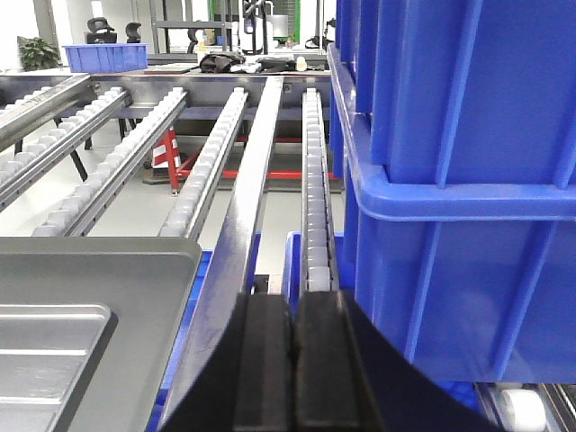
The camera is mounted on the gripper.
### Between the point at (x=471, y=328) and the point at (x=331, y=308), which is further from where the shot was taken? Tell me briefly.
the point at (x=471, y=328)

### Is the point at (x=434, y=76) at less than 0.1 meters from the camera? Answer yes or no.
No

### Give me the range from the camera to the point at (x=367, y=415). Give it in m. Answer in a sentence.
I'd say 0.069 meters.

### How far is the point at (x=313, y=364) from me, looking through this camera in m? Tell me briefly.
Maybe 0.082 meters.

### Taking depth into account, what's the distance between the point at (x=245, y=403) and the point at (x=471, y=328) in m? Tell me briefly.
Best guess: 0.259 meters.

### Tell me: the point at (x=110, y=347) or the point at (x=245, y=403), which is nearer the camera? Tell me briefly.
Going with the point at (x=245, y=403).

